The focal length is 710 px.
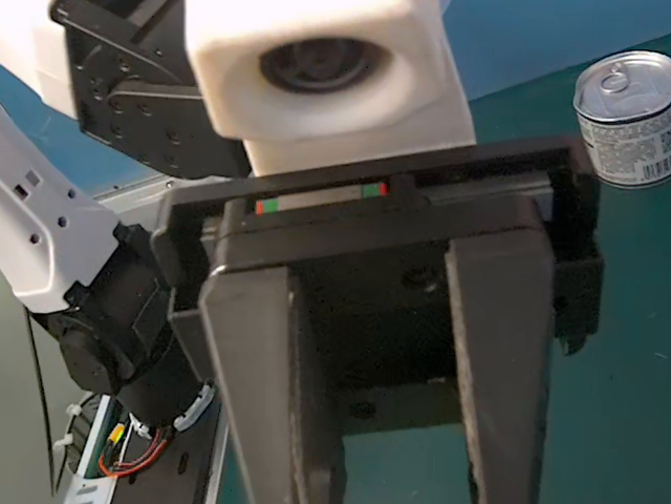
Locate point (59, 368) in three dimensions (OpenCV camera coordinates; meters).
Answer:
(-0.252, 0.094, 0.658)

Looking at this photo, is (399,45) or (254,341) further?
(254,341)

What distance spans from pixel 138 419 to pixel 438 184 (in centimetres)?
43.2

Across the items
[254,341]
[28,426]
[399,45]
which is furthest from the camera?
[28,426]

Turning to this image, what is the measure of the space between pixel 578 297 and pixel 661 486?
0.909ft

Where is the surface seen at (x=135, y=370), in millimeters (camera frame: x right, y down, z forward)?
(-135, 71, 487)

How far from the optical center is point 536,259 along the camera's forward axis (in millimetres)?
144

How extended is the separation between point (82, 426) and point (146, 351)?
15.4 centimetres

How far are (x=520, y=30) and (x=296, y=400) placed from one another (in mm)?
584

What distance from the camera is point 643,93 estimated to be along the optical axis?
0.50 m

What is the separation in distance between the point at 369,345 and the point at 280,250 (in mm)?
31

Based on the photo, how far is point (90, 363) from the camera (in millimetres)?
488

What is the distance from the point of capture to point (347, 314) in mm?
161

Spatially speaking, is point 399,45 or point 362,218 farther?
point 362,218

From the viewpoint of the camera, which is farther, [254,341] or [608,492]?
[608,492]

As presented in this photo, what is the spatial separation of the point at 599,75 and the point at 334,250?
455 mm

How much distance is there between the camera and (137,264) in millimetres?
468

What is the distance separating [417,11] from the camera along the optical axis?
0.270 feet

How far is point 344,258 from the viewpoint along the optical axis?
152mm

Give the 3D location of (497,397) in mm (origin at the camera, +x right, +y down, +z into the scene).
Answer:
(30, 24, 133)

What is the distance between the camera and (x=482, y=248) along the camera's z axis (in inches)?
5.74

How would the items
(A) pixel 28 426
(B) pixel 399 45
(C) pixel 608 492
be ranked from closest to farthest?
1. (B) pixel 399 45
2. (C) pixel 608 492
3. (A) pixel 28 426

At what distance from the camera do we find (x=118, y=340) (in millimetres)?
464
